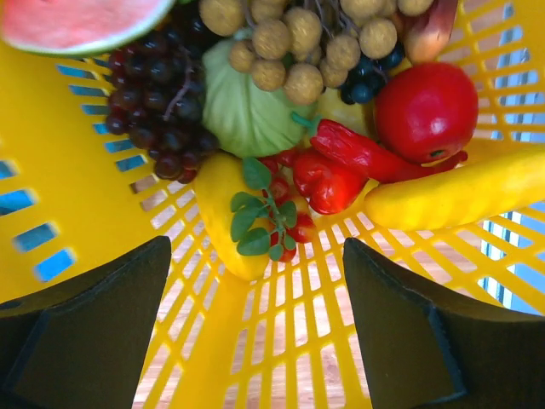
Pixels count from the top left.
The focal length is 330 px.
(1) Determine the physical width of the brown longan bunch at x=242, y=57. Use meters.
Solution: about 0.016 m
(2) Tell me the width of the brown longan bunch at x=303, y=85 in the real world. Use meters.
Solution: about 0.024 m
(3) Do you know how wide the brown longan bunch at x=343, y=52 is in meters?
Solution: about 0.021 m
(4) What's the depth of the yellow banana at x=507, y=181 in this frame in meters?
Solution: about 0.193 m
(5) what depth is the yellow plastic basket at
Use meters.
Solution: about 0.183 m
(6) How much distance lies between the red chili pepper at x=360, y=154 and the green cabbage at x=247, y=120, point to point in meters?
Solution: about 0.089 m
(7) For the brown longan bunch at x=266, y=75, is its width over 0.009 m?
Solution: yes
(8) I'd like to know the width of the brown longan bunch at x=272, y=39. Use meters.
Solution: about 0.023 m
